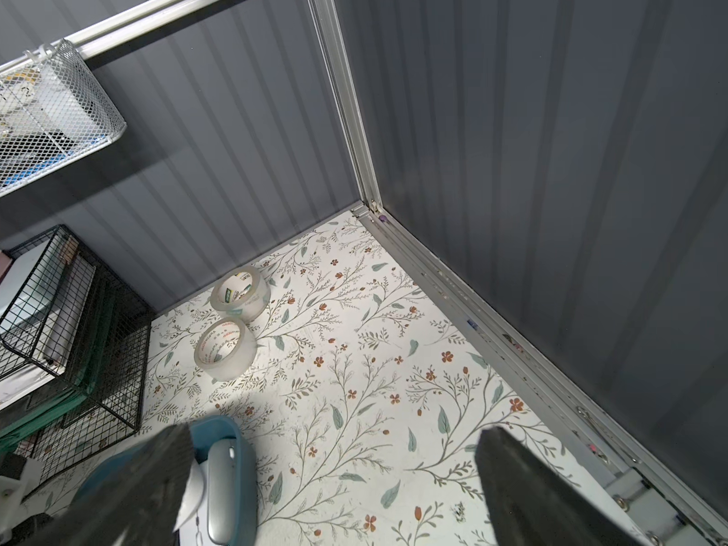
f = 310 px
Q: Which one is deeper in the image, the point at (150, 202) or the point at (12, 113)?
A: point at (150, 202)
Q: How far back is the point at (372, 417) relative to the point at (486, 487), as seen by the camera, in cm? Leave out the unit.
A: 33.6
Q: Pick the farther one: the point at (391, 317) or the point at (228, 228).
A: point at (228, 228)
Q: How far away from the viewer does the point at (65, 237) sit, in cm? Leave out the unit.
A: 52.5
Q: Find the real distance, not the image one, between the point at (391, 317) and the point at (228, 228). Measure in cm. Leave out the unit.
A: 41.9
